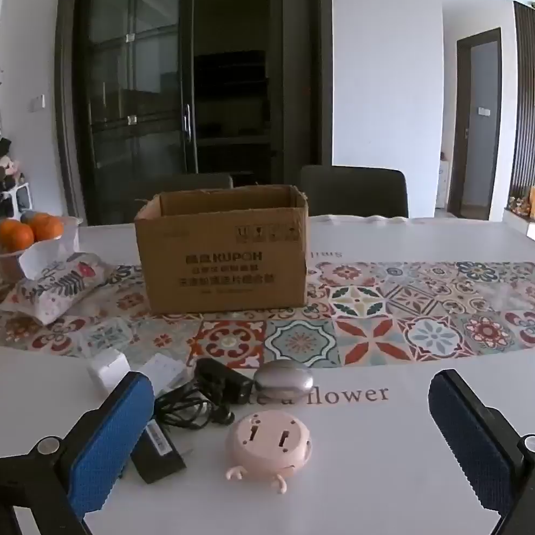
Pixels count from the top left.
<question>Which would more easily pass through a narrow gap, the box located at <226, 251> or the pink gadget?</question>
<answer>the pink gadget</answer>
<question>If a lid made to fit the pink gadget were put over the box located at <226, 251>, would it be too small?</question>
<answer>yes</answer>
